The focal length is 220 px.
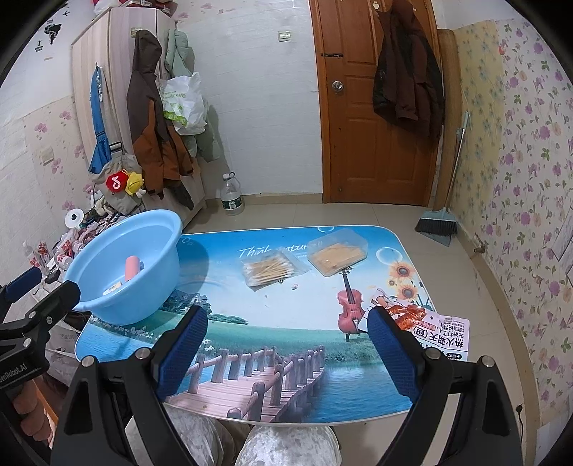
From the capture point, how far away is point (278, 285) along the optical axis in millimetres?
331

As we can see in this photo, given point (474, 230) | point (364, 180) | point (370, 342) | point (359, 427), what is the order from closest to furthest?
point (370, 342), point (359, 427), point (474, 230), point (364, 180)

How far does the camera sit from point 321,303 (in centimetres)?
29.5

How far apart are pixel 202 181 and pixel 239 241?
59.86 inches

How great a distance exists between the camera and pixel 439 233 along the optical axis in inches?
48.10

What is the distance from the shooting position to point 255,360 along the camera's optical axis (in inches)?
9.10

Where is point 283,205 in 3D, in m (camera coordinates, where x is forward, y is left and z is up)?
(1.728, 0.030, 0.317)

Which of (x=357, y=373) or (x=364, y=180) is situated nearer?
(x=357, y=373)

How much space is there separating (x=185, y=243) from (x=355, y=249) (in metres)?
0.353

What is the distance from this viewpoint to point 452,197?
4.087 feet

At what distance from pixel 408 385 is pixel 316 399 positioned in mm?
166

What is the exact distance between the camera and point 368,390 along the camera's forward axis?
0.609 ft

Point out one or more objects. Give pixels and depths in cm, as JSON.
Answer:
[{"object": "table", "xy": [287, 380], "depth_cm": 20.8}]

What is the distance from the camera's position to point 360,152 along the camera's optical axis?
141.0 cm

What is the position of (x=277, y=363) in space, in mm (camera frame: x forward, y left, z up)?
(227, 11, -135)

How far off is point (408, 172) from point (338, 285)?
5.008 feet

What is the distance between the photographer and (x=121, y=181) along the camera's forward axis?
0.815 m

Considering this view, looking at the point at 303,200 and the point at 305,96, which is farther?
the point at 303,200
